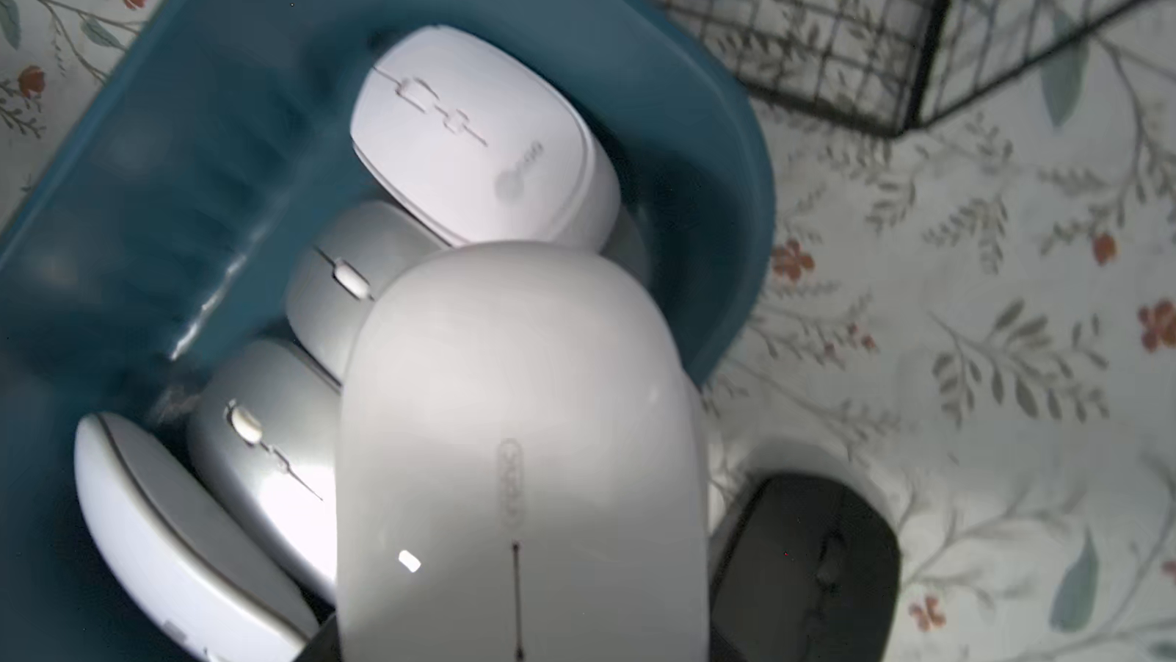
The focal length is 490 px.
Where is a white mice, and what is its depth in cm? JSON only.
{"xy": [525, 592], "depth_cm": 7.1}
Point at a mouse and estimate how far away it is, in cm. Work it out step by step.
Pixel: (471, 139)
Endpoints: (426, 225), (549, 83)
Apparent span = sqrt((549 - 426)^2 + (225 - 83)^2) = 188 px
Physical span: about 5.8 cm
Distance from the camera = focal length * physical span / apparent span = 490 * 5.8 / 188 = 15.1 cm
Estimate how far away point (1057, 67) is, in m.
0.182
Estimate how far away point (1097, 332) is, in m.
0.180
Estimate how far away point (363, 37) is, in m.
0.170
